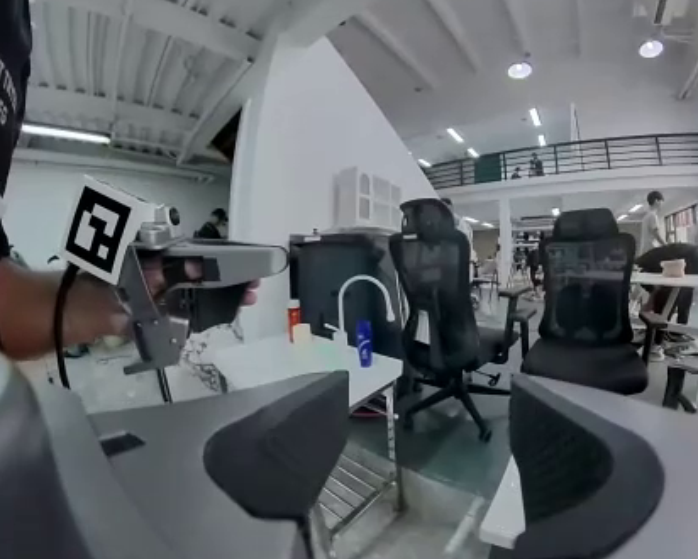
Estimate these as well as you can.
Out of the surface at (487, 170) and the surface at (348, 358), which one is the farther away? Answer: the surface at (487, 170)
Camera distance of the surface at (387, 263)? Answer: around 143 cm
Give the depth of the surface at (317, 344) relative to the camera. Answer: around 124 cm
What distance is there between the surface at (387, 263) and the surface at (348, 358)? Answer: around 59 cm
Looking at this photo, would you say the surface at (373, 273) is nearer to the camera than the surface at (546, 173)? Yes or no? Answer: yes
